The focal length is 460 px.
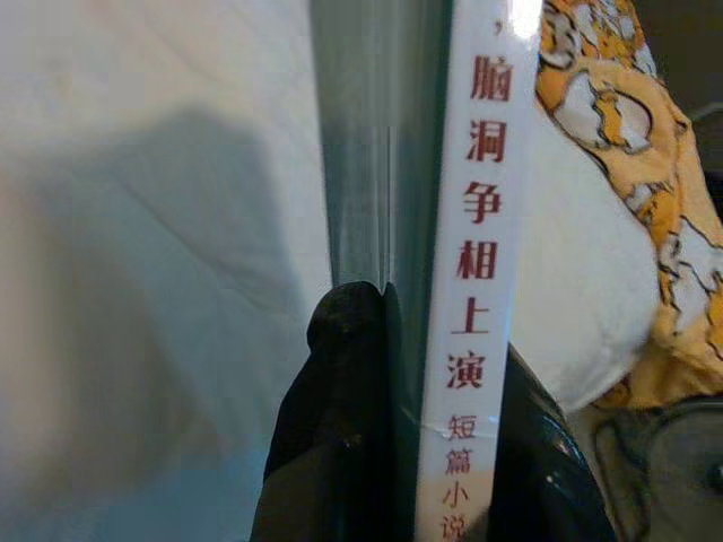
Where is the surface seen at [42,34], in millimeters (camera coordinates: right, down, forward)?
(-137, -102, 194)

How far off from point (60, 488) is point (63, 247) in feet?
0.28

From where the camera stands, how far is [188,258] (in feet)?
0.67

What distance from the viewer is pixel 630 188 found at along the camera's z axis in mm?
627

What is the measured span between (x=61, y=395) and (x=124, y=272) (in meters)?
0.05

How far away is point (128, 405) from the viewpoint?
17.2 centimetres

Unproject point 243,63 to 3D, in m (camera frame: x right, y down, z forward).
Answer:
(-0.070, -0.121, 0.265)

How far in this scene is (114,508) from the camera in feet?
0.53

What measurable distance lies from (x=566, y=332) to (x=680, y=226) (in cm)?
35.7

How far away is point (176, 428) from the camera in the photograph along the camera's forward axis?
7.10 inches

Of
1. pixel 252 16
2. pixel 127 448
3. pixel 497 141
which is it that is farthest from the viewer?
pixel 252 16

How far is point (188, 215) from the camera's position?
0.21 m

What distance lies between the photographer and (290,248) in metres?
0.24

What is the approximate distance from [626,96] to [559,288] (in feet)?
1.28

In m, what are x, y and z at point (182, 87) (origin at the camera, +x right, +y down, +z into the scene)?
(-0.092, -0.095, 0.232)

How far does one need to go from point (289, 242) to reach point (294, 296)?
0.03m

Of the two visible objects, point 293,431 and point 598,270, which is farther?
point 598,270

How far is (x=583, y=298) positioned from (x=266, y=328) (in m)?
0.38

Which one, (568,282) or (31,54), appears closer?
(31,54)

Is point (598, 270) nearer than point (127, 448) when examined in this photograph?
No

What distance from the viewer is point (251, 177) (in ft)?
0.80

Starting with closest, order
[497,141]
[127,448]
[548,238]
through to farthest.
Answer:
[497,141]
[127,448]
[548,238]

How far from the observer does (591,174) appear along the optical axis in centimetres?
60.7
